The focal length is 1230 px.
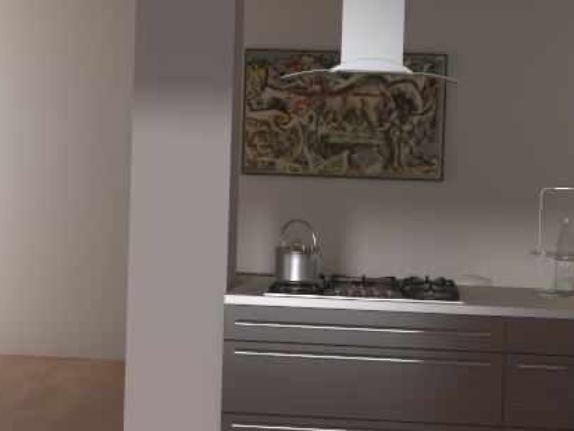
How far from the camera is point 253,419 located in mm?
4917

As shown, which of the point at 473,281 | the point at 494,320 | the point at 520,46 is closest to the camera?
the point at 494,320

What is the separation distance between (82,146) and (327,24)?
176 centimetres

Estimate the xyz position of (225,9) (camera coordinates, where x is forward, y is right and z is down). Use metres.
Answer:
(4.87, -0.24, -0.82)

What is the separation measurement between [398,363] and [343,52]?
125cm

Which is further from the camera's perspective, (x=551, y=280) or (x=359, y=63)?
(x=551, y=280)

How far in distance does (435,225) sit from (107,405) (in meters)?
2.39

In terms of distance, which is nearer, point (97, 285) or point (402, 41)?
point (402, 41)

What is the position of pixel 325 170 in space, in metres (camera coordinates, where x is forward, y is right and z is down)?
(7.82, 0.25, -0.29)

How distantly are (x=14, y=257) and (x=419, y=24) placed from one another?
3007 millimetres

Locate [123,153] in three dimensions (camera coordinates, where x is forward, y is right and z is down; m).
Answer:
(7.91, -1.06, -0.40)

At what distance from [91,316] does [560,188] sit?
12.4 feet

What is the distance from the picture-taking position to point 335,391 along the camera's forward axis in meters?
4.89

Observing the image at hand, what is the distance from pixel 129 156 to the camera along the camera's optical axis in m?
7.91

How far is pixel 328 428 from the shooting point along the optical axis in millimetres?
4872

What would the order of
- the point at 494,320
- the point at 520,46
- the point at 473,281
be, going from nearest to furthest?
the point at 494,320, the point at 473,281, the point at 520,46

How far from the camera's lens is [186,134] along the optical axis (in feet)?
16.1

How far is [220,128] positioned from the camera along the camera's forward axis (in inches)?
193

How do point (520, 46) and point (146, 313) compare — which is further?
point (520, 46)

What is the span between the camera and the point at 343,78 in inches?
306

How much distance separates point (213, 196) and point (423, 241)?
10.3ft

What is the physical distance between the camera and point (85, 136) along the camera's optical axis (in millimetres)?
7909

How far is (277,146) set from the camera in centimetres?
783
